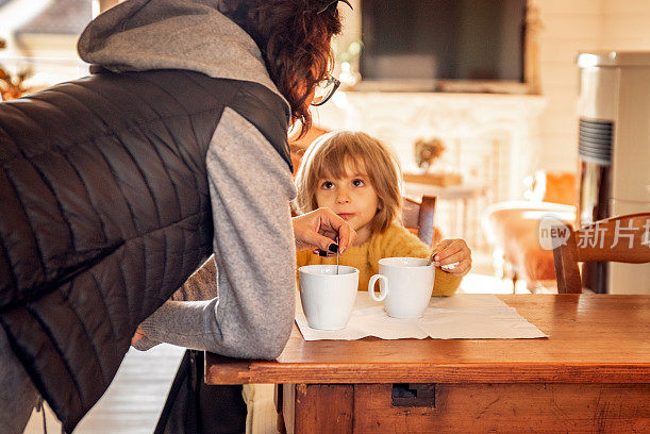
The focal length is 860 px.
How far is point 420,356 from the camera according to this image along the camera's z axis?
3.72ft

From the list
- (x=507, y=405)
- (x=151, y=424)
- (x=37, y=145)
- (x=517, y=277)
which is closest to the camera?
(x=37, y=145)

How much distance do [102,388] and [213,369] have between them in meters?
0.15

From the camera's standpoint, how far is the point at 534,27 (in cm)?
568

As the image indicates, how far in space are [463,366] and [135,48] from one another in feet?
1.90

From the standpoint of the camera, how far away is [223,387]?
5.18 feet

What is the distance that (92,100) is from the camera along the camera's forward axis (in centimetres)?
103

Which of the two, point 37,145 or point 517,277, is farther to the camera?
point 517,277

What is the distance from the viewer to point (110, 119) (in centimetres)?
102

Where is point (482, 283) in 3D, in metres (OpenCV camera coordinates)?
(0.93, 0.39, 5.07)

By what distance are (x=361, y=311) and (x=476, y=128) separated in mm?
4516

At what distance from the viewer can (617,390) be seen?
116 cm

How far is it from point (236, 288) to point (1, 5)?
4.86 m

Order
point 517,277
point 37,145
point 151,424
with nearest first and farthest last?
point 37,145 < point 151,424 < point 517,277

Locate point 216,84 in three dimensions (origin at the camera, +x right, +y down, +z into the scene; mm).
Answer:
(-134, -163, 1072)

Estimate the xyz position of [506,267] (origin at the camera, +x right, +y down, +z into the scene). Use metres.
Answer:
(0.98, 0.27, 4.63)

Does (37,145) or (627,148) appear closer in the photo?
(37,145)

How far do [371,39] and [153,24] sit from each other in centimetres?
482

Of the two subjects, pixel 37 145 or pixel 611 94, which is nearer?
pixel 37 145

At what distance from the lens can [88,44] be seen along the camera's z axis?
113 centimetres

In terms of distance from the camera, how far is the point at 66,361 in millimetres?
951

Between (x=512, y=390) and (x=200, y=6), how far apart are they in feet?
2.14

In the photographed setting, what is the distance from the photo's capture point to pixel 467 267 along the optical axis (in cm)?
149
